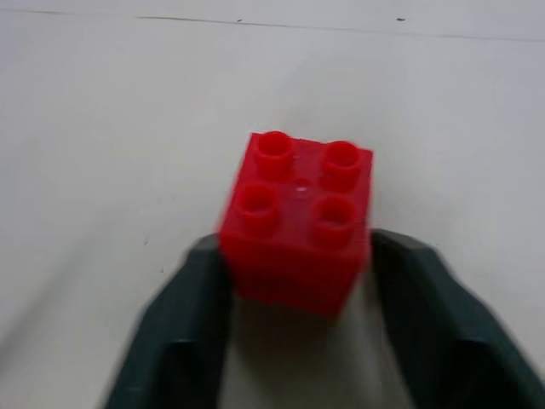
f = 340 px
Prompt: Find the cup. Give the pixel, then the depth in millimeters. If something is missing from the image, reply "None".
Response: None

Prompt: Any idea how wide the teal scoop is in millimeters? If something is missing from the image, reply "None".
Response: None

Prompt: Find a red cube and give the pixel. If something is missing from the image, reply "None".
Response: [299, 221]

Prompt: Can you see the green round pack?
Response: Nope.

